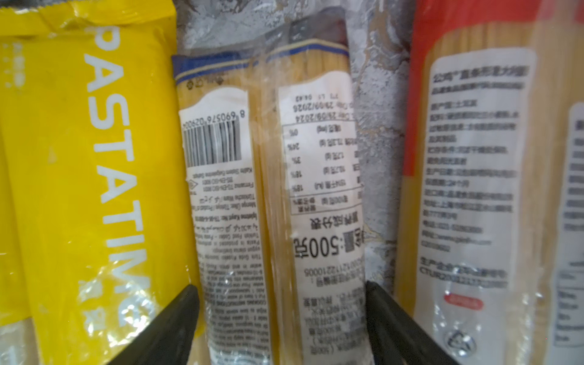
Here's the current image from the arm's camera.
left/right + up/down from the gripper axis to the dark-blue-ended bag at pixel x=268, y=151 left: 0.006 metres, up: 0.059 metres
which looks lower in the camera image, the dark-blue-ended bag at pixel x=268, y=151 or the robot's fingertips the robot's fingertips
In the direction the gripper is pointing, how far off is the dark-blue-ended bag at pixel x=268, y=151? around 0.019 metres
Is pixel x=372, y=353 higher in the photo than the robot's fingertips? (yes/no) no
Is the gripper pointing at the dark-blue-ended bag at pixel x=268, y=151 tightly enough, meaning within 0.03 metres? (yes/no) no
